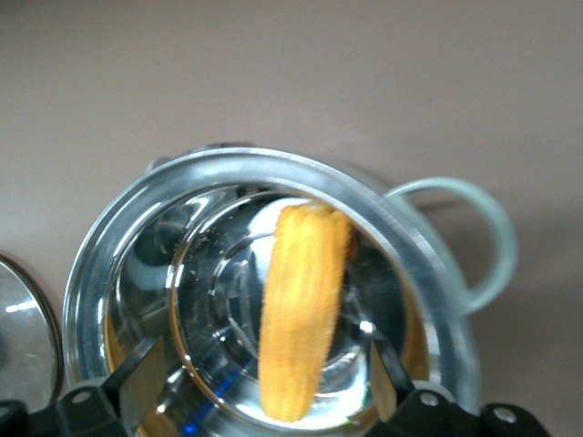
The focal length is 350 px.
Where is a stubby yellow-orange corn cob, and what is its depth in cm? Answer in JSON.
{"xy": [301, 309], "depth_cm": 21.9}
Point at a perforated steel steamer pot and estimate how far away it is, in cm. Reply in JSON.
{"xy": [170, 263], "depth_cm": 27.9}
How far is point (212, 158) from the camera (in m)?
0.187
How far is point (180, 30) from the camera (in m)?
0.328
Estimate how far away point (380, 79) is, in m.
0.288
